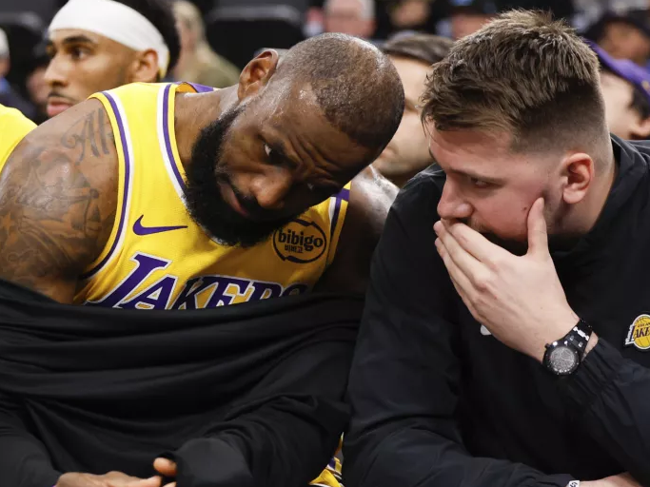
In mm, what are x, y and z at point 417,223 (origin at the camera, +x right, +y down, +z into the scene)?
(209, -46, 2435)

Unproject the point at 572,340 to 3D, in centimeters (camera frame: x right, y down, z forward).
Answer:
(49, 19, 210)

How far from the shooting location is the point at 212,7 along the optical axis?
1035 centimetres

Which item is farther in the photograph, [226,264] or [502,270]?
[226,264]

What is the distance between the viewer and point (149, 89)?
2619mm

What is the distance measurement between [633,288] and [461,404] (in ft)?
1.61

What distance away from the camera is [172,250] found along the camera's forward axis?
8.15 feet

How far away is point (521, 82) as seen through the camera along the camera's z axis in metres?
2.17

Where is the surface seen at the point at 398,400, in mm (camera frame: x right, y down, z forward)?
(159, 342, 2331)

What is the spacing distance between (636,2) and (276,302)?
26.5ft

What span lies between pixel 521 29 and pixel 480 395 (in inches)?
32.4

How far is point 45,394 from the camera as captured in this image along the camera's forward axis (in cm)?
240

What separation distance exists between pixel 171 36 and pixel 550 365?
2752 mm

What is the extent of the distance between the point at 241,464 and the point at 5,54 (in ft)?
21.5

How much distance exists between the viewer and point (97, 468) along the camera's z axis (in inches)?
95.7

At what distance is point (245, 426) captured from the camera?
7.74ft

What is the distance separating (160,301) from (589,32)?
22.4 feet

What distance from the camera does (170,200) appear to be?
2478mm

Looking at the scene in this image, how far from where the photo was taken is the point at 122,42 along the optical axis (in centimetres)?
420

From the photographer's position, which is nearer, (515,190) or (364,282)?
(515,190)
